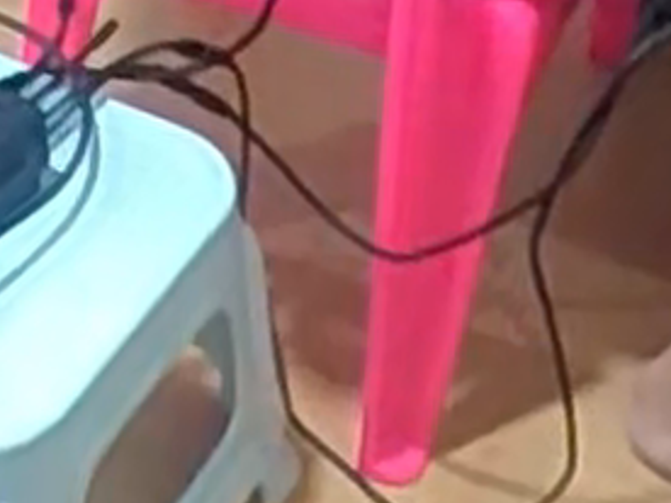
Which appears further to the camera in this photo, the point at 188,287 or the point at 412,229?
the point at 412,229

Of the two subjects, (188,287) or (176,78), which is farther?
(176,78)

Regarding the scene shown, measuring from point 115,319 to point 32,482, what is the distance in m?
0.100

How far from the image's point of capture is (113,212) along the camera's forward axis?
3.166ft

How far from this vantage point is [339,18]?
1.031m

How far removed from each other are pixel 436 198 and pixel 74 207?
0.667ft

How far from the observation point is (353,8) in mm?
1023

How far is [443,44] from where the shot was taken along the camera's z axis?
98.4 centimetres

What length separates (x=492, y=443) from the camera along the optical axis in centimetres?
122.0

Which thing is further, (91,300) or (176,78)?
(176,78)

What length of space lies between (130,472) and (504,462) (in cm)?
24.2

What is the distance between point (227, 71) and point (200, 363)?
0.225m

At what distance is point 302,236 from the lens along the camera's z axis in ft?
4.281

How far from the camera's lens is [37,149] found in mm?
957

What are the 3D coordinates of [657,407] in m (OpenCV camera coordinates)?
(0.202, 0.099, 1.206)

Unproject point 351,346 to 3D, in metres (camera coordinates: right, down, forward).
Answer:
(0.011, 0.066, 1.306)

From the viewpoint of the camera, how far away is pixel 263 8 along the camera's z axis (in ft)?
3.460

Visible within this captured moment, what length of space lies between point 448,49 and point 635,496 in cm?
36.9

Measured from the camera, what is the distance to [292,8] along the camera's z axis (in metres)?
1.044

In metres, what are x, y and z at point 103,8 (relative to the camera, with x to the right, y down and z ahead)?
(-0.137, -0.144, 1.091)

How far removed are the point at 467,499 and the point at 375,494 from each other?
0.190 feet
